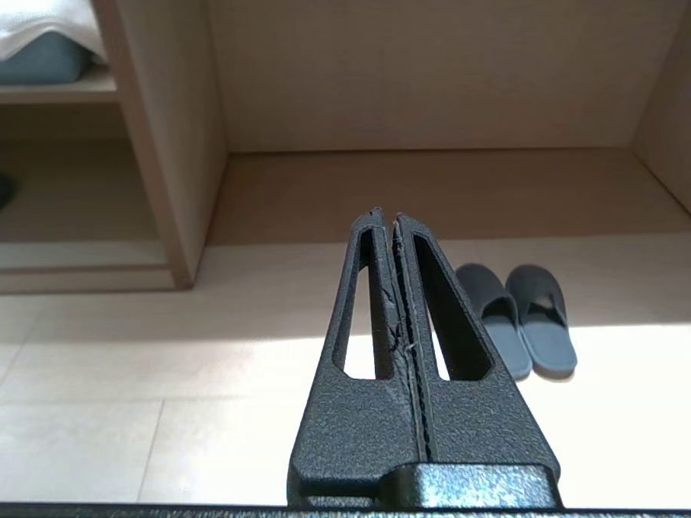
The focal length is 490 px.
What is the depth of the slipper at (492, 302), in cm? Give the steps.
Actual size ≈ 24.5 cm
Edge pixels: (470, 263), (530, 370)
Apparent size = √((530 - 470)² + (370 - 263)²) = 123 px
Distance from the camera = focal length · actual size / apparent size = 490 · 24.5 / 123 = 97.6 cm
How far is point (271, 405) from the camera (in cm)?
81.5
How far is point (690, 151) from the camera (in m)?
1.185
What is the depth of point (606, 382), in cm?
85.2
